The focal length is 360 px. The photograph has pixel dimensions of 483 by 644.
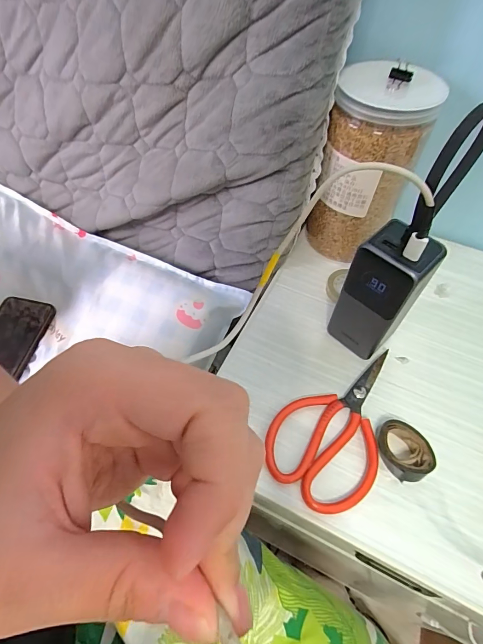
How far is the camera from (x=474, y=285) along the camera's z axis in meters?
0.43

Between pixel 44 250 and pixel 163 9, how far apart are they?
0.32 metres

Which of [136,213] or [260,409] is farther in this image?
[136,213]

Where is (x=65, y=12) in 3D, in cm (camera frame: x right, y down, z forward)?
(-17.5, -30.7, 35.4)

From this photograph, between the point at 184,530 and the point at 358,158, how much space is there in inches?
13.70

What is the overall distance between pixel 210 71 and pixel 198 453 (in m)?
0.35

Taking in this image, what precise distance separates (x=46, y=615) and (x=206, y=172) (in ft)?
1.17

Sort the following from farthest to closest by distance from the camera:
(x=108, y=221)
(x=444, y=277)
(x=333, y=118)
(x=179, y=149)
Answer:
(x=108, y=221)
(x=444, y=277)
(x=179, y=149)
(x=333, y=118)

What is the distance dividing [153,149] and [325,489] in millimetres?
392

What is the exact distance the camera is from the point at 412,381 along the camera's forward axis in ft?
1.18

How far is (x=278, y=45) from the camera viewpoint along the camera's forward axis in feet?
0.96

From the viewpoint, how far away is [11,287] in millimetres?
477

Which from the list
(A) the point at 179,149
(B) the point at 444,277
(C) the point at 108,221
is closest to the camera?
(A) the point at 179,149

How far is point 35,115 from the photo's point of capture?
0.44 m

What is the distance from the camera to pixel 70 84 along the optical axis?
15.31 inches

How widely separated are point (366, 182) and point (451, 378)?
0.707 feet

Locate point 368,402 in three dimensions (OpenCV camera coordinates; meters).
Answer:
(0.122, 0.077, 0.342)

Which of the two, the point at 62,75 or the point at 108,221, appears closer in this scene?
the point at 62,75

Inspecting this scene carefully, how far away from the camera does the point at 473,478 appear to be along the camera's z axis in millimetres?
306

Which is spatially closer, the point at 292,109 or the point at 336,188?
the point at 292,109

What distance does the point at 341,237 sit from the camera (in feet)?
1.37

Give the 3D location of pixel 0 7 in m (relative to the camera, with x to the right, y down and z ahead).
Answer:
(-0.263, -0.343, 0.389)

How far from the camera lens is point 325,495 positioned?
29.6 centimetres
